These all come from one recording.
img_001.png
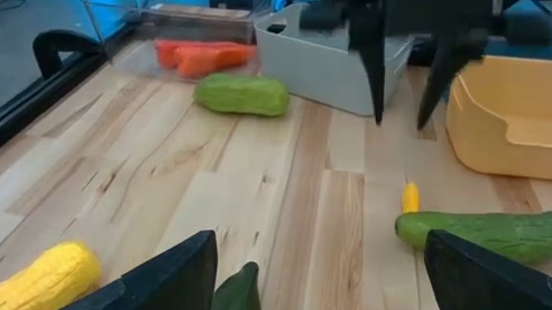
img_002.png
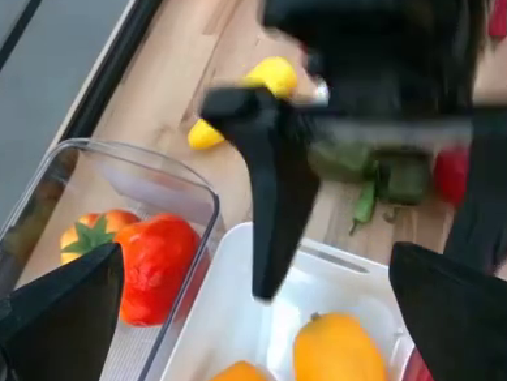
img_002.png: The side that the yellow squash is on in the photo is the right.
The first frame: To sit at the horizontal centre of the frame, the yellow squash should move right.
